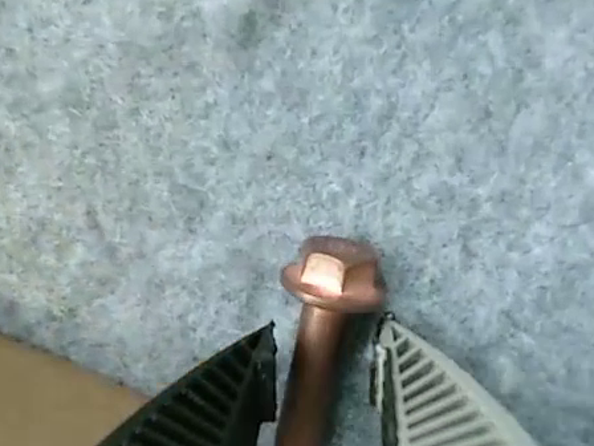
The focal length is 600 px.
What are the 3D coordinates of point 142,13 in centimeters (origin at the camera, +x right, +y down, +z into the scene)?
(-3.1, -4.2, 12.3)

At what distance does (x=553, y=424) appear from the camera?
0.122 metres

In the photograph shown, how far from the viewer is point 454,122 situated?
0.117 m

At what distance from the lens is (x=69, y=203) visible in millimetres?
131

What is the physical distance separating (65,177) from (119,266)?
22 millimetres

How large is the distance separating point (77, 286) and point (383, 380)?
0.071 metres

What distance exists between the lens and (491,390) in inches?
4.86

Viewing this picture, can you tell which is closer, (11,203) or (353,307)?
(353,307)

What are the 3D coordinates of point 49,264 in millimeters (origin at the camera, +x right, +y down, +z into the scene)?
(-55, 9, 133)

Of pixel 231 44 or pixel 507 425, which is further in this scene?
pixel 231 44

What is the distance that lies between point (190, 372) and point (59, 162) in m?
0.055

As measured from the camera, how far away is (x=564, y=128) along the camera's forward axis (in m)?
0.115

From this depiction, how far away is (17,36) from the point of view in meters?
0.127

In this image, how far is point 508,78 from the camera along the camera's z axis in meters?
0.115

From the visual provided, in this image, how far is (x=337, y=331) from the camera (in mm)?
113

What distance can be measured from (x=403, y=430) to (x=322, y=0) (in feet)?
0.263
